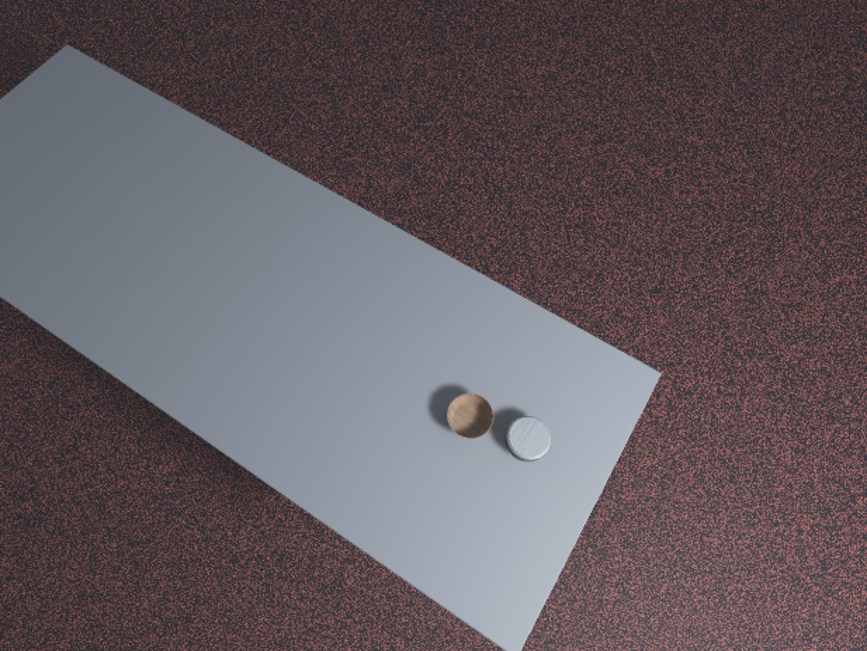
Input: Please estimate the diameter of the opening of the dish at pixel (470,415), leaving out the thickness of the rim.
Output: 9 centimeters.
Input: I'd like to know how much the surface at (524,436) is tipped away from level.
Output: 0°.
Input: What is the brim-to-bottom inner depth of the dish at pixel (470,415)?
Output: 3 centimeters.
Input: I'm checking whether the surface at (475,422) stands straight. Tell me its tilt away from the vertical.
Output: 89°.
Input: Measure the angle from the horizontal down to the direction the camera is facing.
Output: 66°.
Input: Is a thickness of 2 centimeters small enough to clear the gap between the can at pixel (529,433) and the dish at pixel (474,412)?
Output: Yes.
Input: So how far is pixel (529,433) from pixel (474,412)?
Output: 12 centimeters.
